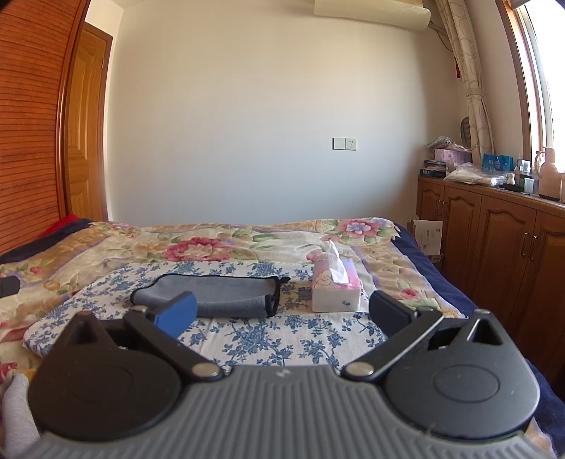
Measured from the camera, is the tissue box seen at [335, 287] farther than the towel seen at [219, 293]?
nope
Is the camera closer to the surface at [355, 52] than to the surface at [254, 286]?
nope
For this image, determine the depth of the surface at [122, 301]. Give it in centimetres.
46.2 cm
Give me the depth of the surface at [356, 133]. Give it in centimetres.
164.6 cm
I want to know how far the surface at [251, 320] is from the camera. Give it in centimetres.
43.0 cm
